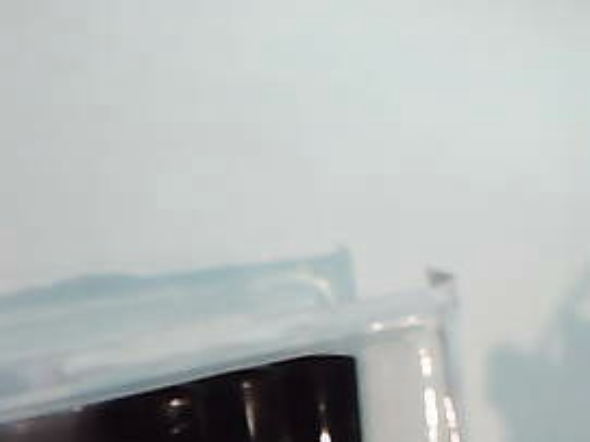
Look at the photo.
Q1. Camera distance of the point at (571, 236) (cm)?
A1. approximately 24.5 cm

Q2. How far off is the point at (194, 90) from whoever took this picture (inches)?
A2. approximately 7.2 in

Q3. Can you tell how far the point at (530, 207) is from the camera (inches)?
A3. approximately 9.3 in

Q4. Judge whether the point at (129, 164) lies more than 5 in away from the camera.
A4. yep

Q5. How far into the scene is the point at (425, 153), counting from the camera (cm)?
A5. approximately 21.6 cm

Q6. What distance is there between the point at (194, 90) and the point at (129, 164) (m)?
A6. approximately 0.019 m

